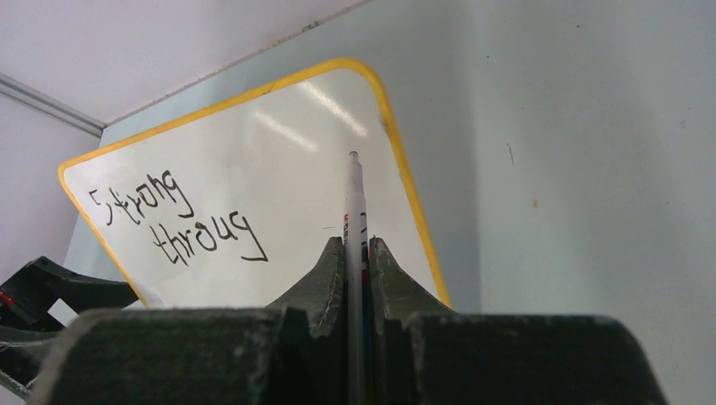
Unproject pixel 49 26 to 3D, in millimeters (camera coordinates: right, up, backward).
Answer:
(-539, 308, -623)

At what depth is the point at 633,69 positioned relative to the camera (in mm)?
344

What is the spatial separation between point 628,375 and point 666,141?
37.7cm

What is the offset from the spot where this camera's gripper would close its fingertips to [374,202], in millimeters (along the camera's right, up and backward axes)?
(10, 19, -99)

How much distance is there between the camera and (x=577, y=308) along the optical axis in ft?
0.990

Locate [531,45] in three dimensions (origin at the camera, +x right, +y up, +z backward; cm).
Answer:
(19.2, 17.9, -40.5)

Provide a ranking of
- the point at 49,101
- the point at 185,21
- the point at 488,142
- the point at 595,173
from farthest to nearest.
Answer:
the point at 49,101 > the point at 185,21 > the point at 488,142 > the point at 595,173

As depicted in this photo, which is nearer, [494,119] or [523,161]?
[523,161]

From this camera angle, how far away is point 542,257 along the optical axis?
1.073 feet

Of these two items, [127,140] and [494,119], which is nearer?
[127,140]

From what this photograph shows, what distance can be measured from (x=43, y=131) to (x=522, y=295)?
99.6 cm

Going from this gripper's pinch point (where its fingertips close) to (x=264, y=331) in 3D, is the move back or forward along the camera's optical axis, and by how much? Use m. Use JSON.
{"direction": "back", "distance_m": 0.116}

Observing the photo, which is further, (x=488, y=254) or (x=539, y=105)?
(x=539, y=105)

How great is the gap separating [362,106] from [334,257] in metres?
0.131

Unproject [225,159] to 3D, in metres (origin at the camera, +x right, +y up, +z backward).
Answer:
(-0.101, 0.034, -0.270)

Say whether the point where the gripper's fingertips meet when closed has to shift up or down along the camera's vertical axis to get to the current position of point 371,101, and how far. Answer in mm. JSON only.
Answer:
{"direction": "up", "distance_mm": 79}

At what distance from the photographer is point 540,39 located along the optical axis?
402 millimetres

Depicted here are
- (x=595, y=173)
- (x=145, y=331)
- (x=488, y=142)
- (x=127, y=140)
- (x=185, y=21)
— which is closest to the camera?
(x=145, y=331)

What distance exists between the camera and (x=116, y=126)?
2.703 ft

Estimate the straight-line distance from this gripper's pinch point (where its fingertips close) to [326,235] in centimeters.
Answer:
12.7

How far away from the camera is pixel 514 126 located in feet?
1.252

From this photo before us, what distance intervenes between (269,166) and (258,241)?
71mm

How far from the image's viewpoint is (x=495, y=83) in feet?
1.345

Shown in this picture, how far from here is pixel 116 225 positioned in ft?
1.127

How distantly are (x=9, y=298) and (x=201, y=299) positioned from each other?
0.206 meters

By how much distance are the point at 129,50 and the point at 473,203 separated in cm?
68.9

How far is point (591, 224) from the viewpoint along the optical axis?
1.043ft
